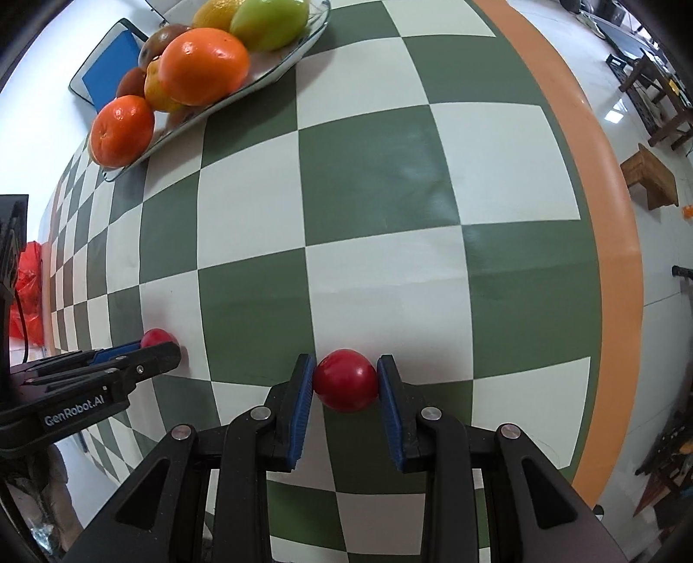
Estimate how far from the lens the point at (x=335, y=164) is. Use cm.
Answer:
14.1 centimetres
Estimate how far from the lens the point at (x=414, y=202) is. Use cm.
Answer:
13.0 centimetres
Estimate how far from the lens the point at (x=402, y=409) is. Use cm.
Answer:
8.2 centimetres
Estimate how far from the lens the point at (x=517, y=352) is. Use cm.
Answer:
11.7 centimetres
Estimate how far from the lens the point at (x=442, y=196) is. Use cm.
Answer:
12.6 centimetres
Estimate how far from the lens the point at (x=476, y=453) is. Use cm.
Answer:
6.3 centimetres
